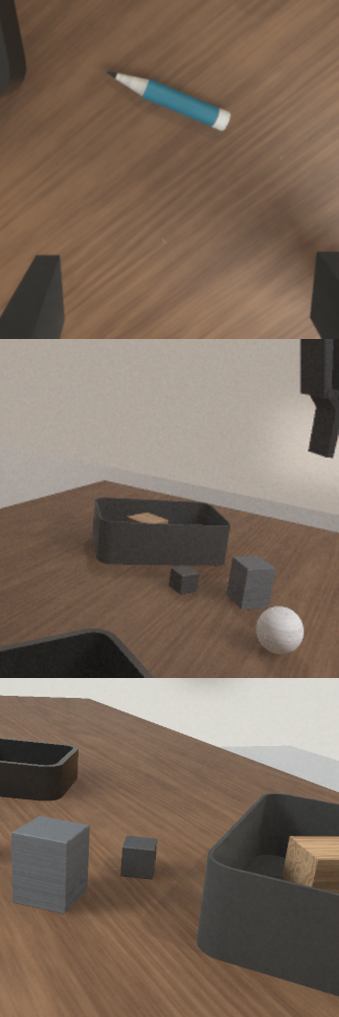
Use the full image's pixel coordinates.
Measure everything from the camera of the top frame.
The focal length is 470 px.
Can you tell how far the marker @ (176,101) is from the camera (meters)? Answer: 0.366 meters.
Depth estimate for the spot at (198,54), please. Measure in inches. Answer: 14.7 inches.
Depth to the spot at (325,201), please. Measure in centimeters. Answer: 41.1 centimeters.
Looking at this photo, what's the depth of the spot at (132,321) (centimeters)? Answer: 43.6 centimeters.
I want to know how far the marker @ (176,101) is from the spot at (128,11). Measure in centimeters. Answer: 7.9 centimeters.
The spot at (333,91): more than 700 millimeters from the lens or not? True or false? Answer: False.
